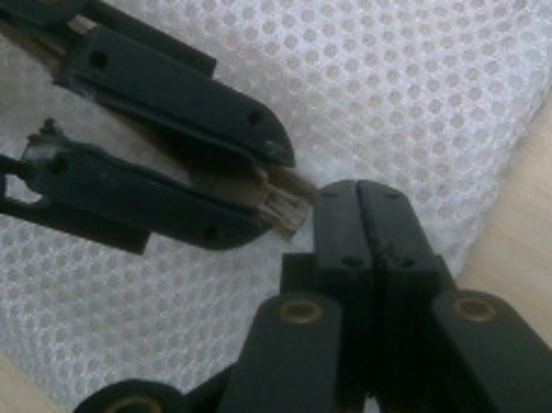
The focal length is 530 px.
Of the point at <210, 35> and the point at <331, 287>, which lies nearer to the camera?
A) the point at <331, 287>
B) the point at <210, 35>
A)
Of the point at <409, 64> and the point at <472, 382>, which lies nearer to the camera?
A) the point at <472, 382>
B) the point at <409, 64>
A)
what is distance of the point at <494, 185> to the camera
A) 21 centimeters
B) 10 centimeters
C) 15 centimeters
B)
